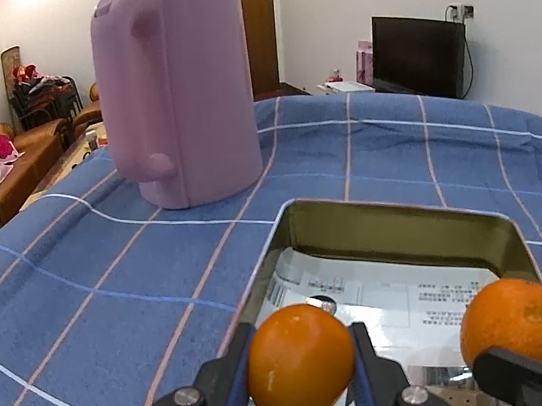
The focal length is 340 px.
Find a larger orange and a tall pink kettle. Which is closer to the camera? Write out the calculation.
Larger orange: at (302, 349), depth: about 9.3 cm
Tall pink kettle: at (171, 59), depth: about 22.6 cm
Depths: 9.3 < 22.6
Closer: larger orange
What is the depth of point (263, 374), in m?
0.092
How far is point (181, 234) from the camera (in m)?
0.270
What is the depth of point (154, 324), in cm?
19.1
